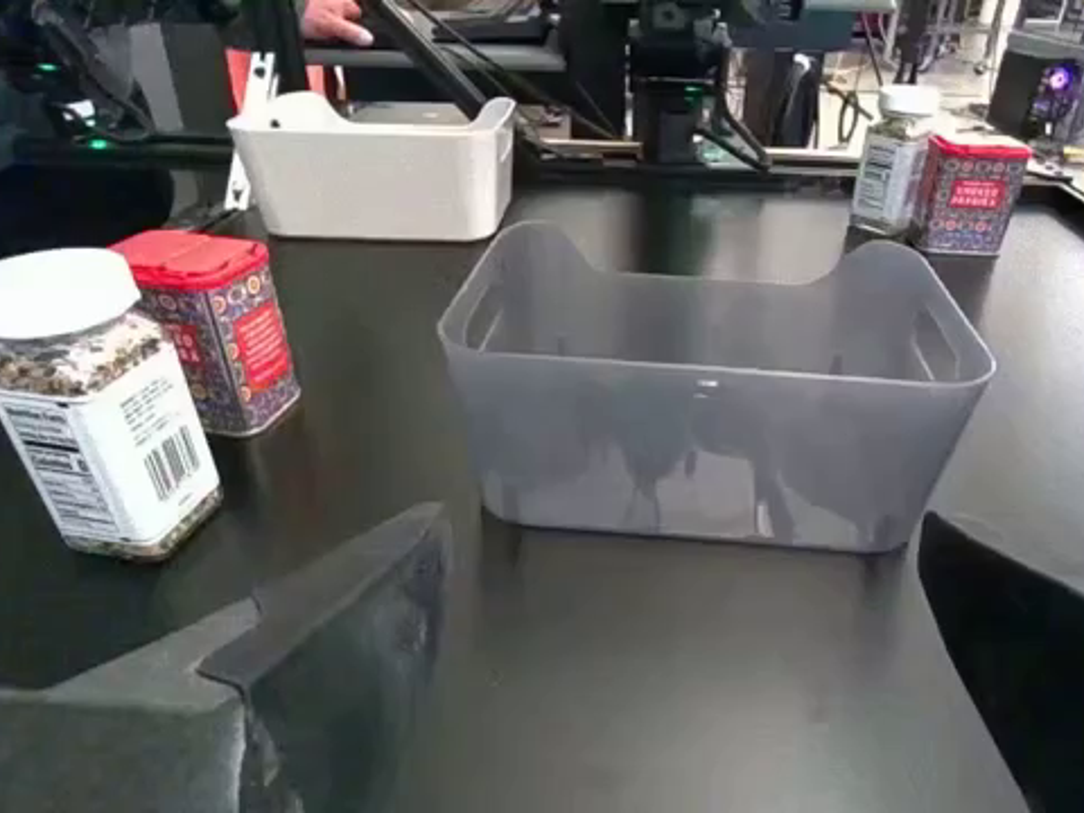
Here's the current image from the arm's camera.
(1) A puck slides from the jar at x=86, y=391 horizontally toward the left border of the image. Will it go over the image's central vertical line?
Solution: no
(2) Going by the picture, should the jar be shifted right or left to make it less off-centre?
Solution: right
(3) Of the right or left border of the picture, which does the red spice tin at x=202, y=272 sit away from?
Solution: right
